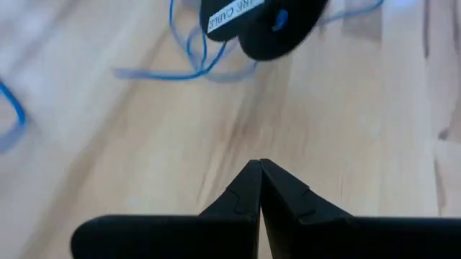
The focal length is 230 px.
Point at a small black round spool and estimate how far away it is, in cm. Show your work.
Location: (266, 43)
Edges: (204, 30), (310, 30)
Size in pixels = 310 − 204 = 106 px
True size ≈ 6.0 cm
Distance from the camera = focal length × true size / size in pixels = 230 × 6.0 / 106 = 13.0 cm
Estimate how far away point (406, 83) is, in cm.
24.1
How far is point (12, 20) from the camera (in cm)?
25.4
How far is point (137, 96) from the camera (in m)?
0.218
